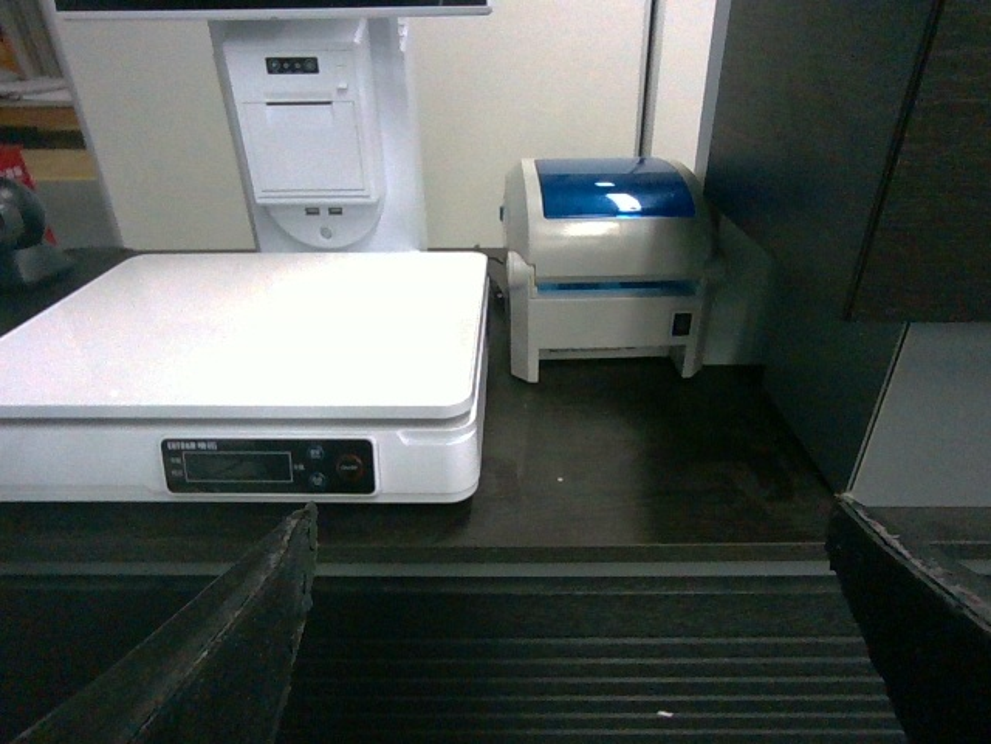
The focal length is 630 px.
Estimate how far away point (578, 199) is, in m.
0.51
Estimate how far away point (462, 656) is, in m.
0.43
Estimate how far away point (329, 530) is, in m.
0.40
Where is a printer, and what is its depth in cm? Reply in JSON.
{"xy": [610, 239], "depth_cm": 50.0}
